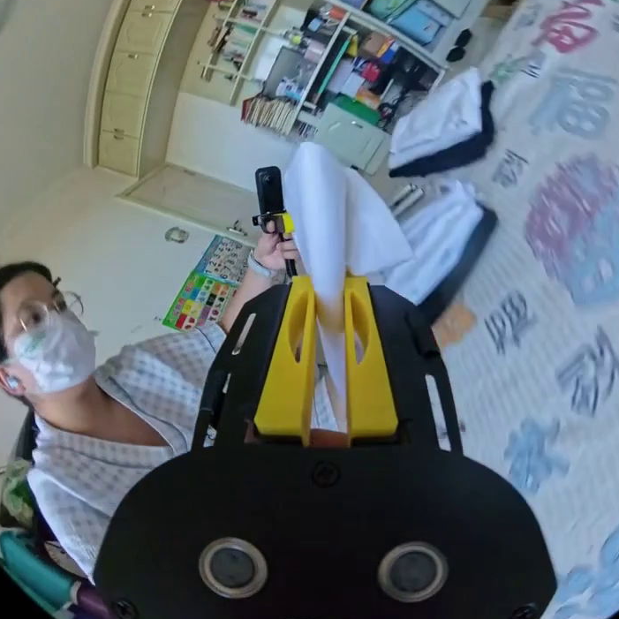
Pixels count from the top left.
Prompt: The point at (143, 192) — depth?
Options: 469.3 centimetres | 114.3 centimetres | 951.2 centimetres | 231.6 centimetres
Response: 231.6 centimetres

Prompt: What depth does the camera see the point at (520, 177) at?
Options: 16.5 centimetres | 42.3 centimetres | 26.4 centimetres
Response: 26.4 centimetres

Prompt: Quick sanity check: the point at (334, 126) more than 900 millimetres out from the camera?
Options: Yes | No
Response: Yes

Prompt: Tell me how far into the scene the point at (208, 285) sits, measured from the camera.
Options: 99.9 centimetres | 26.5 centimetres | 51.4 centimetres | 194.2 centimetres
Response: 194.2 centimetres

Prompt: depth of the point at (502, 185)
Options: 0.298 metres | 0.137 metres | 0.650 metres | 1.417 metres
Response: 0.298 metres

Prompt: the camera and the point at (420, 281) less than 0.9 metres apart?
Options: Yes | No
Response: Yes

